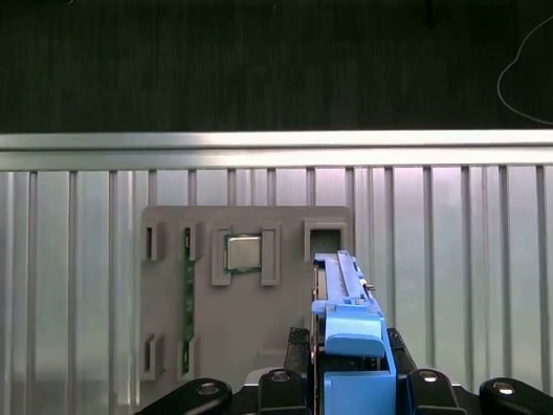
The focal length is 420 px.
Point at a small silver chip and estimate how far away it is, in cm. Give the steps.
Pixel: (244, 247)
Opposite edges: (242, 235), (242, 271)
Apparent size = 271 - 235 = 36 px
Actual size ≈ 3.5 cm
Depth = focal length × actual size / apparent size = 420 × 3.5 / 36 = 40.8 cm
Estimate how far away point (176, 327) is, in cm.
40.0
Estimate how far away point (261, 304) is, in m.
0.403
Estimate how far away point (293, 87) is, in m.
1.238
